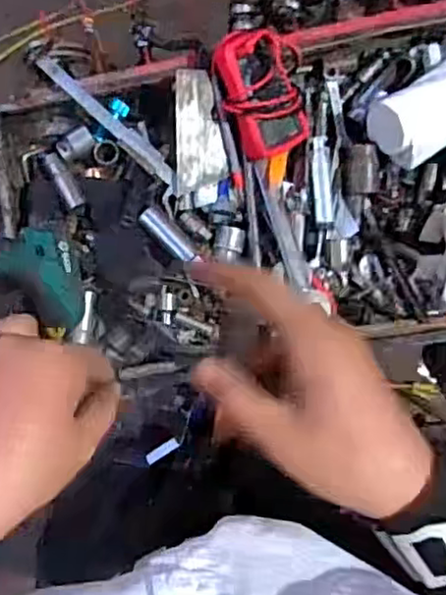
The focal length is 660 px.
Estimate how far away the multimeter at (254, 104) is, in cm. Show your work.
Edges: (244, 30), (281, 154)
Real size ≈ 14.7 cm
Size in pixels = √((281 - 244)² + (154 - 30)²) = 129 px
Depth = focal length × real size / size in pixels = 660 × 14.7 / 129 = 75.2 cm
